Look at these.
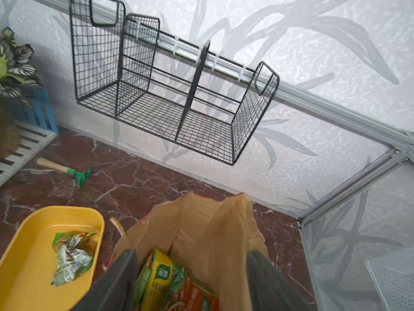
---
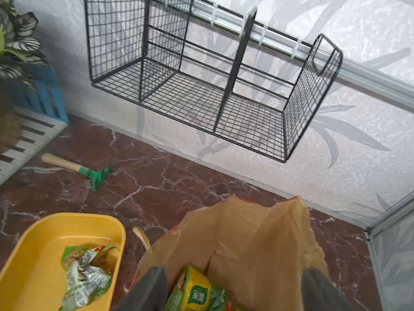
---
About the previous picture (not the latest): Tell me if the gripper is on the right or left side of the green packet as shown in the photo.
Right.
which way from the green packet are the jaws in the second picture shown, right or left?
Right.
